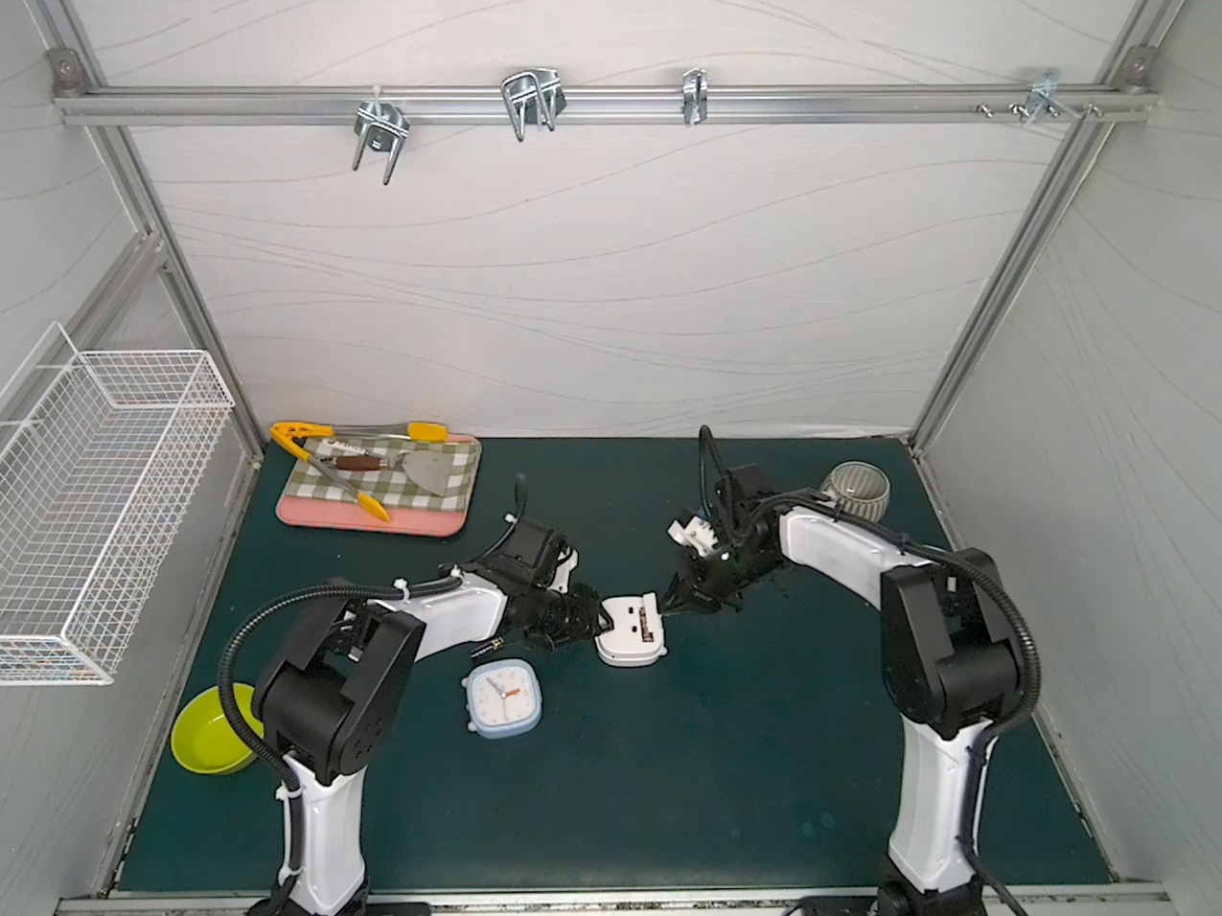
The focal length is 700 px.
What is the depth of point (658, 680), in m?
0.95
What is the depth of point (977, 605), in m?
0.58
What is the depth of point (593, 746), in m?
0.89
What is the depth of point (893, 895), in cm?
67.2
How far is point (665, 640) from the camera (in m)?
0.97
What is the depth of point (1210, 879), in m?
0.73
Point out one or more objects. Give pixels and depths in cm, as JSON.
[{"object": "blue white alarm clock", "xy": [503, 699], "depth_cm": 89.5}, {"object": "checkered green cloth", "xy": [462, 493], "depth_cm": 114.4}]
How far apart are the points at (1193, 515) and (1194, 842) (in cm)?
35.2
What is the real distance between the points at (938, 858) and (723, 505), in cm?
42.0
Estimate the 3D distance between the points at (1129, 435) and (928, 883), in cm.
57.7
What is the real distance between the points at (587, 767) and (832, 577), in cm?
40.2
